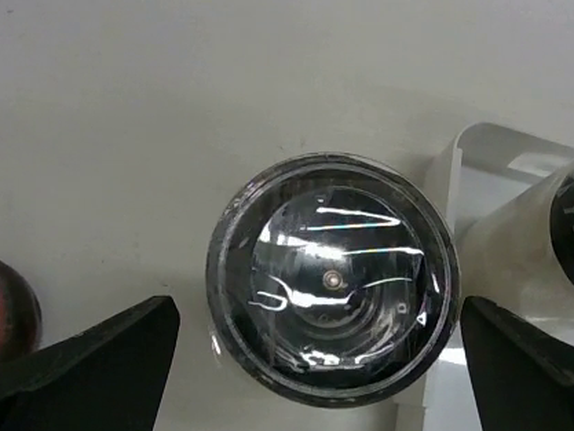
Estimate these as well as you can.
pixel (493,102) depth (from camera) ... 11.9 in
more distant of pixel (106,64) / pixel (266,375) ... pixel (106,64)
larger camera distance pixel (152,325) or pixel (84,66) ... pixel (84,66)
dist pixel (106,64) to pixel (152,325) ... 7.4 in
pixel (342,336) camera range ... 4.9 in
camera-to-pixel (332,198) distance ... 5.2 in
